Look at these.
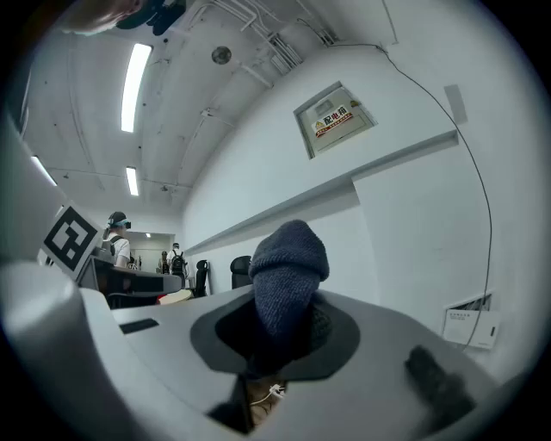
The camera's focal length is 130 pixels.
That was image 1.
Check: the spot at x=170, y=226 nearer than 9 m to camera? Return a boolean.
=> true
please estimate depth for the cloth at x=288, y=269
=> 0.078 m
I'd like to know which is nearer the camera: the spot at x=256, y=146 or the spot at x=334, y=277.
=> the spot at x=334, y=277
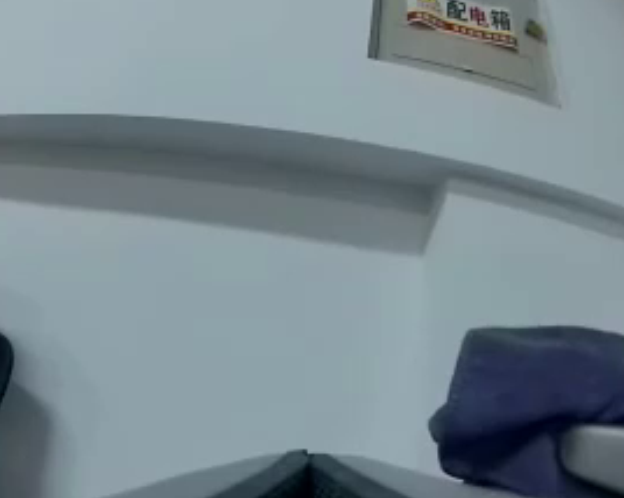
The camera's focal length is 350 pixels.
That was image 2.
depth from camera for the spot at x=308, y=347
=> 0.710 m
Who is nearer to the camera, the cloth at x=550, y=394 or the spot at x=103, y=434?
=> the cloth at x=550, y=394
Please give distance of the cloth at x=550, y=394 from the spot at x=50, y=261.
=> 0.944 m
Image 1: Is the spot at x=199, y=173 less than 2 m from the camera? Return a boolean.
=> false
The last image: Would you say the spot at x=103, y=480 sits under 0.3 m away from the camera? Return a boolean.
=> false
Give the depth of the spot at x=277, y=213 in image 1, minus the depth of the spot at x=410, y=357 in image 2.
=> 0.445 m
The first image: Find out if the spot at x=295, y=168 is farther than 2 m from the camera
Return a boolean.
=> false
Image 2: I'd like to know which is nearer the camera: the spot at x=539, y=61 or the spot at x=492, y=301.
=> the spot at x=492, y=301
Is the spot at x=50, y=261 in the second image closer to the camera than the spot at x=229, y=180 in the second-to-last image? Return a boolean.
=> true
